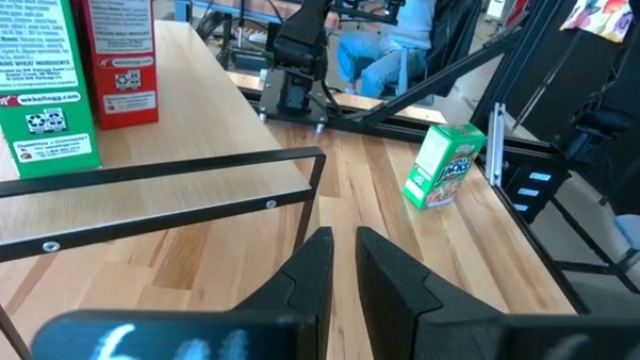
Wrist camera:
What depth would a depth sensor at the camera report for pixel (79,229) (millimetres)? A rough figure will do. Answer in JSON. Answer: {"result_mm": 183}
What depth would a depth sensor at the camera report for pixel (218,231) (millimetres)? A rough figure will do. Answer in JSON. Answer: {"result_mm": 395}
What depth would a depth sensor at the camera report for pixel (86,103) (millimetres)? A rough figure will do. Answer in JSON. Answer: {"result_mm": 179}
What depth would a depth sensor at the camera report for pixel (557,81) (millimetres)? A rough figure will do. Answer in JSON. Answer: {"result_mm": 2883}
